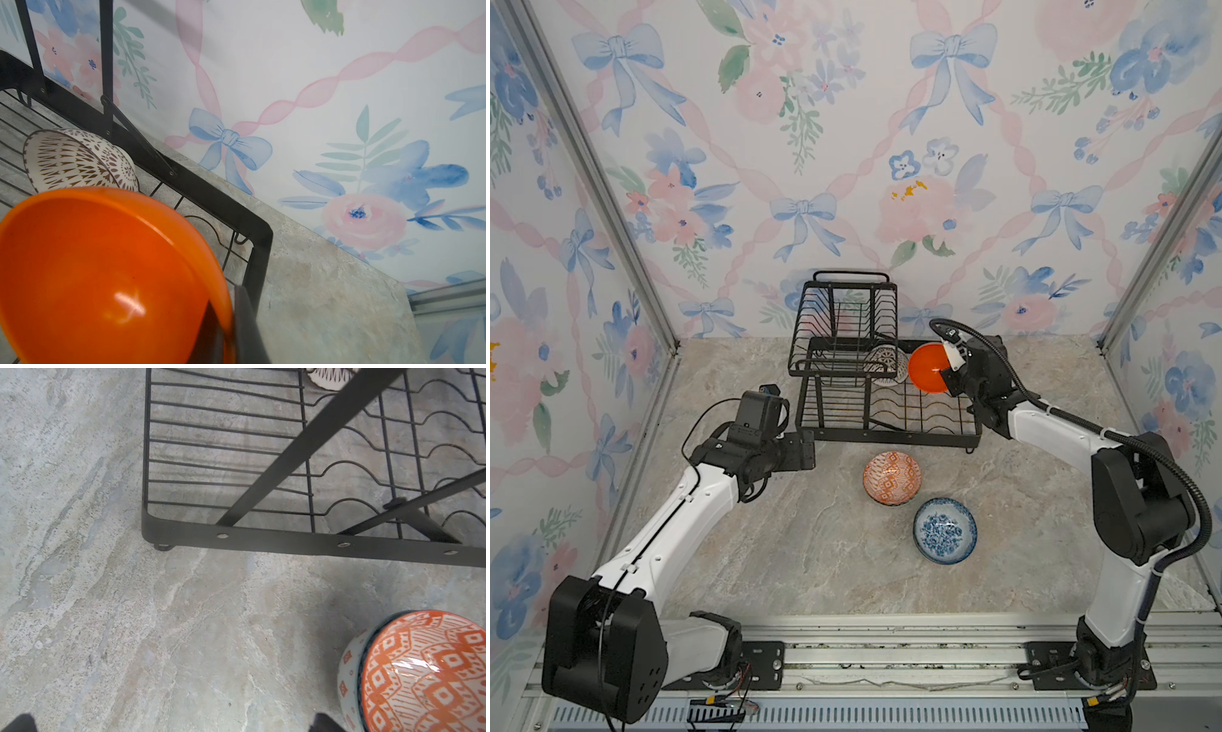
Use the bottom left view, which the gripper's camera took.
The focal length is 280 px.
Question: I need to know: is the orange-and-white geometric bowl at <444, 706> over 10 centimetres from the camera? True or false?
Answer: True.

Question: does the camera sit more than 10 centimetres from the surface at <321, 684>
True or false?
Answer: True.

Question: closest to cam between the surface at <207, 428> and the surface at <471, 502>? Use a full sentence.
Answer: Between the surface at <207, 428> and the surface at <471, 502>, the one that comes first in depth is the surface at <207, 428>.

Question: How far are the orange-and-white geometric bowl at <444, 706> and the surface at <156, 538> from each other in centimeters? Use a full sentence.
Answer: Between the orange-and-white geometric bowl at <444, 706> and the surface at <156, 538>, the distance is 26.2 centimetres.

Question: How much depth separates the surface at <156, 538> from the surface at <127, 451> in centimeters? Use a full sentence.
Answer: Relative to the camera, the surface at <127, 451> is deeper than the surface at <156, 538> by 3.9 centimetres.

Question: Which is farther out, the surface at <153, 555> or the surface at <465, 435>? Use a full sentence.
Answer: Of the surface at <153, 555> and the surface at <465, 435>, the one with the larger depth is the surface at <465, 435>.

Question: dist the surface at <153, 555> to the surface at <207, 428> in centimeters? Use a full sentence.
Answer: The distance of the surface at <153, 555> from the surface at <207, 428> is about 13.1 centimetres.

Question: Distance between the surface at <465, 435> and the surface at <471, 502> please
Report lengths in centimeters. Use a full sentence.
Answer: The straight-line distance between the surface at <465, 435> and the surface at <471, 502> is 7.7 centimetres.

